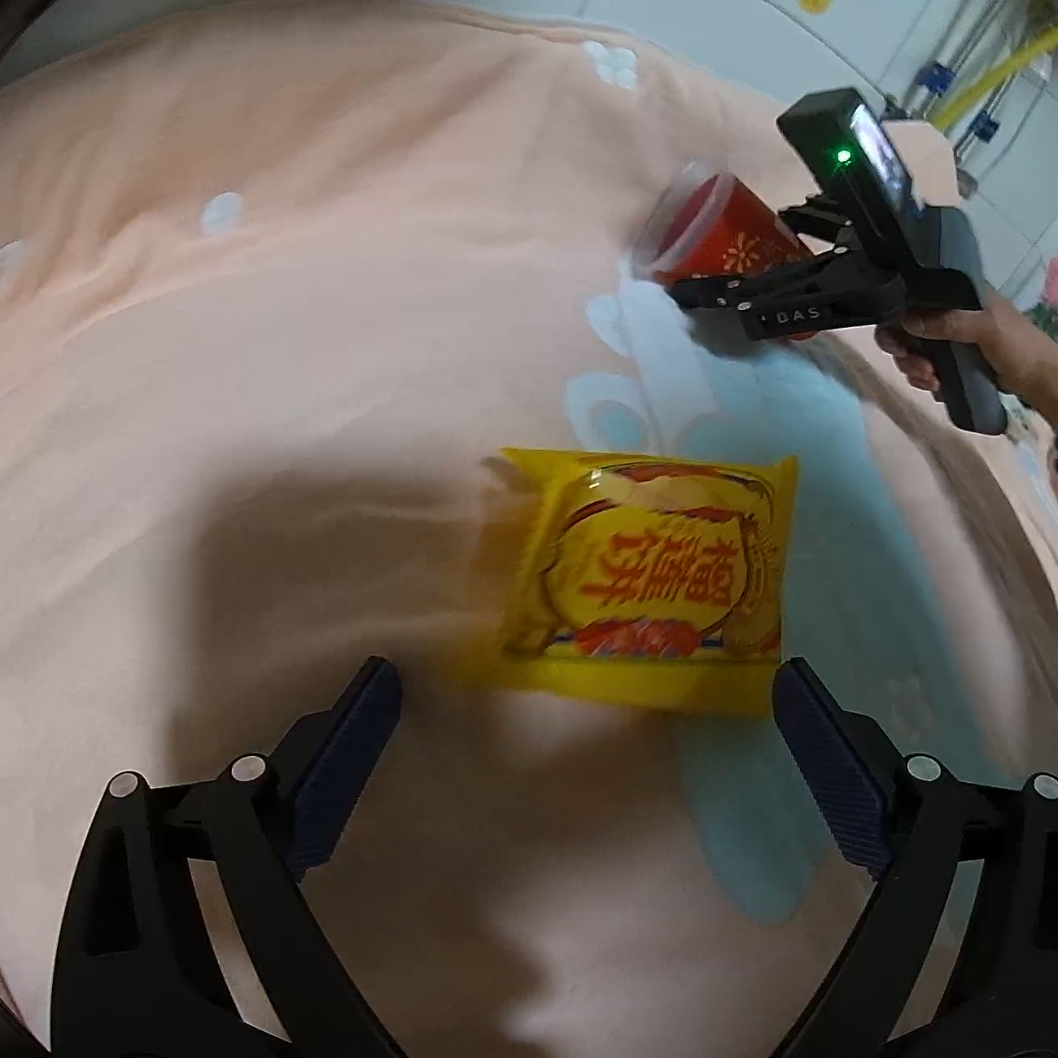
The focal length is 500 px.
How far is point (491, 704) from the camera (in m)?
0.12
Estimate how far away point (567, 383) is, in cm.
19.9
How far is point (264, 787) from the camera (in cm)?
6.2
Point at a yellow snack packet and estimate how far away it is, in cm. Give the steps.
Pixel: (648, 585)
Edge pixels: (639, 705), (650, 457)
Span in the image = √((650 - 639)² + (705 - 457)²) = 248 px
Real span ≈ 6.1 cm
Distance = focal length × real span / span in the image = 500 × 6.1 / 248 = 12.3 cm
